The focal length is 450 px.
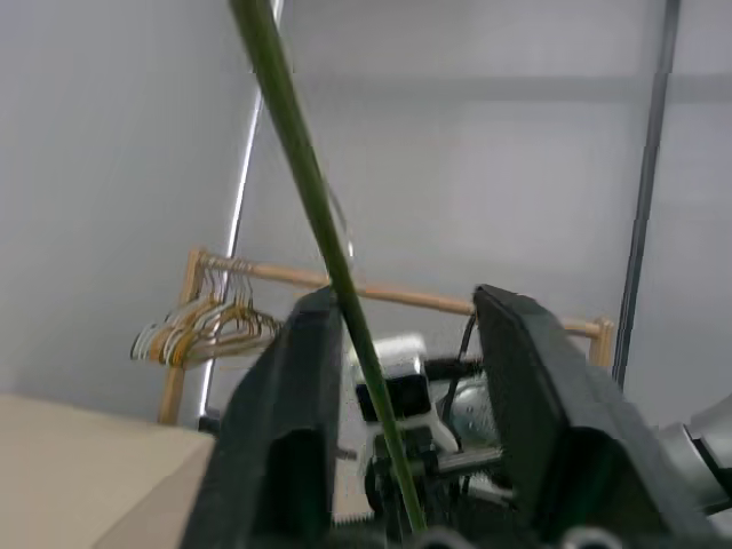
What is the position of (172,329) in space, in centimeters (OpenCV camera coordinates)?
(-32.4, 9.2, 74.5)

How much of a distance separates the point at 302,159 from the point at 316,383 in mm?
35

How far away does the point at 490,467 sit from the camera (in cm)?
23.1

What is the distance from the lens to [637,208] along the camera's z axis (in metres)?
1.18

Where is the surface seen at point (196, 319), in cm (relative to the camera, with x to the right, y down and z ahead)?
(-30.1, 7.9, 78.9)

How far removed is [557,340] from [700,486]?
338 millimetres

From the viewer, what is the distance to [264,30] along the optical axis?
61 millimetres

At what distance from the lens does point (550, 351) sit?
7.2cm

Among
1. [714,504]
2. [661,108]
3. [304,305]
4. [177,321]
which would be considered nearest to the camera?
[304,305]

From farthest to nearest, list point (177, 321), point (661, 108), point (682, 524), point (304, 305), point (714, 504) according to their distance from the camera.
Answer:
1. point (661, 108)
2. point (177, 321)
3. point (714, 504)
4. point (304, 305)
5. point (682, 524)

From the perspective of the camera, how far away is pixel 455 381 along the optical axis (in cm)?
25.9

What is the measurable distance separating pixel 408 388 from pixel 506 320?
0.17m

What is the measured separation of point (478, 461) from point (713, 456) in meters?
0.20

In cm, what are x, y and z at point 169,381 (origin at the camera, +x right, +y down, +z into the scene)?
(-36.3, 19.7, 82.3)

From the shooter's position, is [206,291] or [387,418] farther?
[206,291]

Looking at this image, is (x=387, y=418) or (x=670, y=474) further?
(x=387, y=418)

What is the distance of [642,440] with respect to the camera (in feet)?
0.22

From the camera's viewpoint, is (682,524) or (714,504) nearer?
(682,524)

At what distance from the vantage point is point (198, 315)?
801 mm

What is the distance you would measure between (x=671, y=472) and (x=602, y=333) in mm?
748

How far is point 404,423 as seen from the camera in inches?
9.70

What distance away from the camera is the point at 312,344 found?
0.07 m
